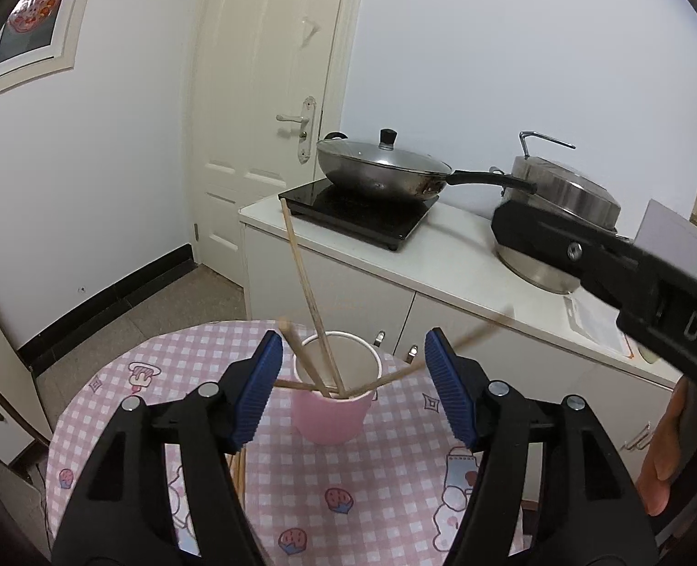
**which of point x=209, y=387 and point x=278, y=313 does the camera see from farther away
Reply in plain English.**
Looks like point x=278, y=313.

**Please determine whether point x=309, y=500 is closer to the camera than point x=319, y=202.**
yes

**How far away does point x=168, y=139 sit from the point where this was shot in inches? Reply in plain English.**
Looks like 45.8 inches.

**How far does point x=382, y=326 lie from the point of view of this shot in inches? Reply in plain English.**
About 20.8 inches.

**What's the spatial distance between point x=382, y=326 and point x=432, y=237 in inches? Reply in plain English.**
I'd say 9.0 inches.

